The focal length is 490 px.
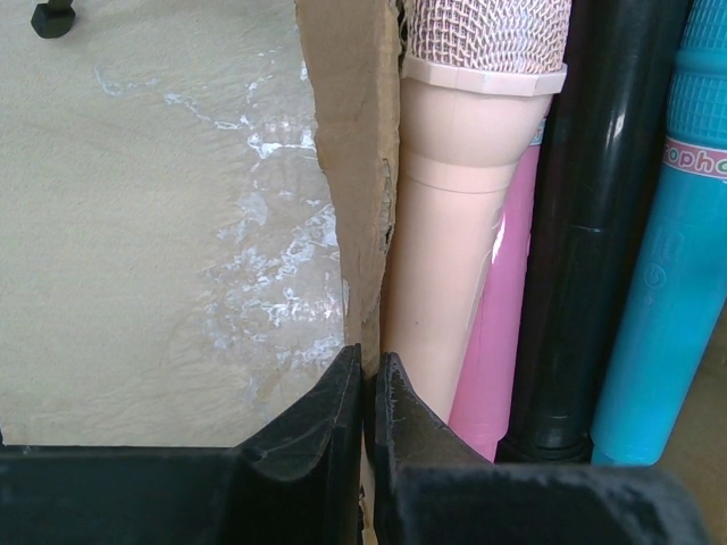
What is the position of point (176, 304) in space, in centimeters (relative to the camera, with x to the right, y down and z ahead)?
(-11.5, 2.0, 31.0)

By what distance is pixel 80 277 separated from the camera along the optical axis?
0.31m

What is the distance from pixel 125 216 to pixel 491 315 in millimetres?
221

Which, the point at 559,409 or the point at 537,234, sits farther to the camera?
the point at 559,409

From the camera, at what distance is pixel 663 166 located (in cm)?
16.3

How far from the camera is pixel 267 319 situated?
309 millimetres

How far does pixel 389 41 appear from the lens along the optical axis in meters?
0.10

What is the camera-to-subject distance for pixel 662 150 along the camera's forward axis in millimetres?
166

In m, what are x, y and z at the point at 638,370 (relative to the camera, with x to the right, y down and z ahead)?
(0.112, 0.040, 0.190)

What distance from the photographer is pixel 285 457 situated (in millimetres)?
70

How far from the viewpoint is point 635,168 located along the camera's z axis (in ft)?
0.54

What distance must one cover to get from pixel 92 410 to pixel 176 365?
0.07 meters

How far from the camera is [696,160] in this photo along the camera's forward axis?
150 millimetres

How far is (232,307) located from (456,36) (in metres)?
0.23

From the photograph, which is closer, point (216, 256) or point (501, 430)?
point (501, 430)

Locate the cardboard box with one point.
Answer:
(348, 170)

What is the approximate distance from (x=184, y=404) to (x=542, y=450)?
229 millimetres

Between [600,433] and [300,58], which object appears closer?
[600,433]
